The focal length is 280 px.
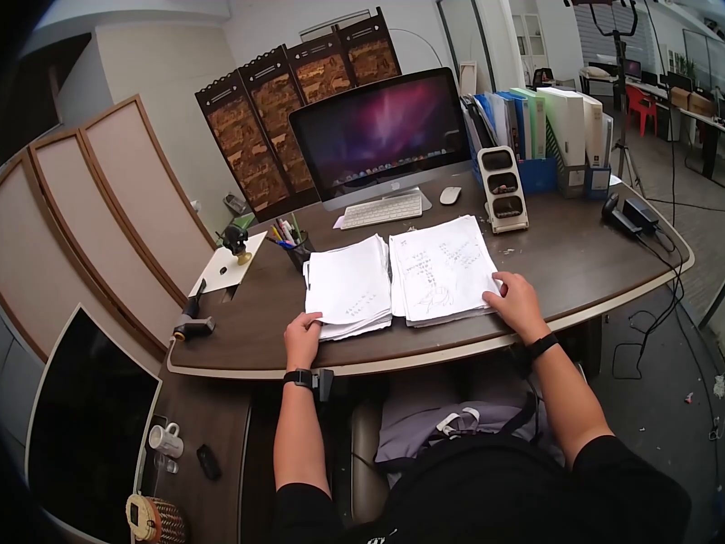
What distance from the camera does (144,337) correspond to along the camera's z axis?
0.986 m

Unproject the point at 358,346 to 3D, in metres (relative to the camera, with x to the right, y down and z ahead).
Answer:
(-0.010, 0.157, 0.579)

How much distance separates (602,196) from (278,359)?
1.059 metres

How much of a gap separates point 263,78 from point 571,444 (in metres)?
2.987

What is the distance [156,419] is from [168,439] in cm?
18.3

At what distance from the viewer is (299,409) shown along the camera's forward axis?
1.488 ft

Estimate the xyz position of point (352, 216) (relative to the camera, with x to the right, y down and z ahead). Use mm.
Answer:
(-37, -195, 980)

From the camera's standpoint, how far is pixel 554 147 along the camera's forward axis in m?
0.669

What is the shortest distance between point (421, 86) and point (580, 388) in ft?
2.856

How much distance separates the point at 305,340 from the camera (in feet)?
1.870

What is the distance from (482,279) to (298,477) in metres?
0.531

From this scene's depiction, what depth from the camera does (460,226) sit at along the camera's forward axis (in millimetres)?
725

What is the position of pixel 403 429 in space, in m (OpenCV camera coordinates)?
(0.086, 0.365, 0.568)

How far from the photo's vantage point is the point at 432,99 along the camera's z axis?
0.736 metres

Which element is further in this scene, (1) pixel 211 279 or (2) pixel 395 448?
(1) pixel 211 279

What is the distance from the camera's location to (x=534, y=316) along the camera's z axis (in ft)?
1.410

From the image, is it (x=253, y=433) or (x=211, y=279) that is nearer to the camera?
(x=253, y=433)

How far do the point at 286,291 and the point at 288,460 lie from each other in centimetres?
54.4

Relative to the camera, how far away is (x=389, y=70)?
5.906 ft

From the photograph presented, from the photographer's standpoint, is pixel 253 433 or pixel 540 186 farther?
pixel 540 186

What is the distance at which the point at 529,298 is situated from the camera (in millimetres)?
446

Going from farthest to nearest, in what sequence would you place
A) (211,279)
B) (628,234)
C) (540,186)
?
(211,279) → (540,186) → (628,234)

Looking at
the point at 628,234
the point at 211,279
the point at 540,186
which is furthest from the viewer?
the point at 211,279
